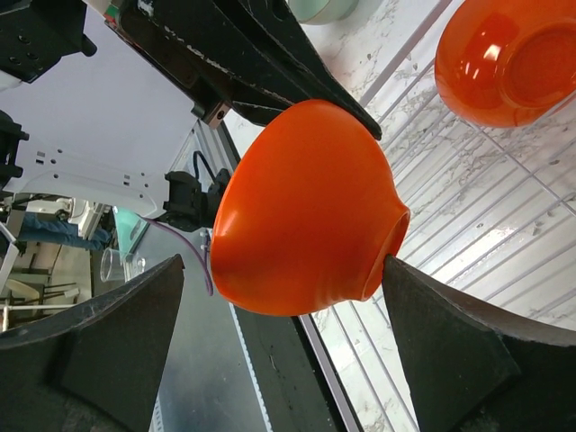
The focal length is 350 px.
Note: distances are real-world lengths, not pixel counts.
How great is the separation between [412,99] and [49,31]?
35.2 cm

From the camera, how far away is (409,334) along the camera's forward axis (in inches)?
4.62

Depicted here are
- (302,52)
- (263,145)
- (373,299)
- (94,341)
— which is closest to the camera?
(94,341)

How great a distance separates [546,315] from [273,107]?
27.4 centimetres

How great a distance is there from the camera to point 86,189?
451mm

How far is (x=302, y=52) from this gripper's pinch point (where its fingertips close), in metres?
0.10

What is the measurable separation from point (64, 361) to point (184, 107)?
0.82 m

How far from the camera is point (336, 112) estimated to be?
0.15 meters

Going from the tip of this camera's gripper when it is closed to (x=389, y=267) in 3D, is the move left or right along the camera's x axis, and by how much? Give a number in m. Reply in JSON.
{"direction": "right", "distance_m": 0.043}

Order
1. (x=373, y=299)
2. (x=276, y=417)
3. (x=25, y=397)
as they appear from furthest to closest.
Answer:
(x=276, y=417) > (x=373, y=299) > (x=25, y=397)

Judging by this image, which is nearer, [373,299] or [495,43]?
[495,43]

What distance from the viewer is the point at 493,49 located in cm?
23.5

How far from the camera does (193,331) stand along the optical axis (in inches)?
27.60

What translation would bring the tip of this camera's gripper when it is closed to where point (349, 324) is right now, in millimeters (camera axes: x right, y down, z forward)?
(79, 110, 278)

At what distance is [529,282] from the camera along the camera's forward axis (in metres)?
0.29

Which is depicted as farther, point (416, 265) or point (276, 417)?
point (276, 417)

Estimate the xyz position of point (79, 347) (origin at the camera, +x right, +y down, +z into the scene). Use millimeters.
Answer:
(-44, 28, 75)

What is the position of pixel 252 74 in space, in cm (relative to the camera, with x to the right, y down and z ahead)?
(-1.5, -6.4, 15.8)

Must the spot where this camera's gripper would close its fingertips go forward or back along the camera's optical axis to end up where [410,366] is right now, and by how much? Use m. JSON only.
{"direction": "back", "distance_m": 0.033}

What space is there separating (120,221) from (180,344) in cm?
59.9

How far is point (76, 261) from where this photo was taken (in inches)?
209.46

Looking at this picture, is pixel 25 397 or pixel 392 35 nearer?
pixel 25 397

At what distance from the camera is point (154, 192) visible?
0.52m

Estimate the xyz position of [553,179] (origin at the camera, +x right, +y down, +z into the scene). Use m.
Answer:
(0.225, -0.031, 0.292)

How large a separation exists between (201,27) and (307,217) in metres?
0.09

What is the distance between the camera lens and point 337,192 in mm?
135

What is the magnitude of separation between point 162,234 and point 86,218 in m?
0.70
